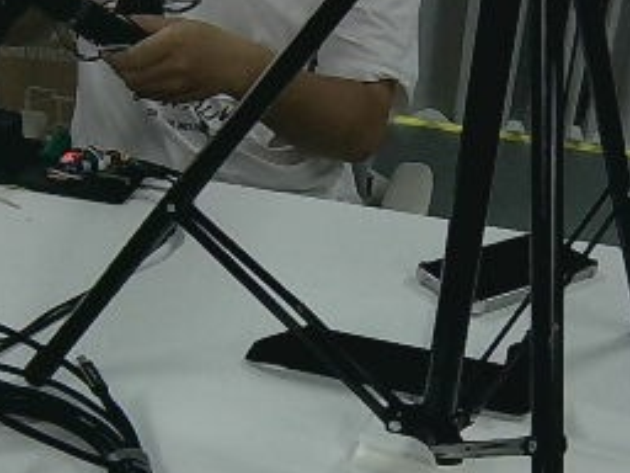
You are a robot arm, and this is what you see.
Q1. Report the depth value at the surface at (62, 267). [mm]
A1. I'd say 978 mm.

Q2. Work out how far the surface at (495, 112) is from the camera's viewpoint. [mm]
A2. About 616 mm.

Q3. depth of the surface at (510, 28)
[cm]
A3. It's 59 cm away.

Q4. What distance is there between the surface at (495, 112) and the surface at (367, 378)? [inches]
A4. 8 in or so.

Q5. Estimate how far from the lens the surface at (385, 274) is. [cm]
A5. I'd say 101 cm.

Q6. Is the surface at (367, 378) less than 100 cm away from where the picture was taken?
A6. yes

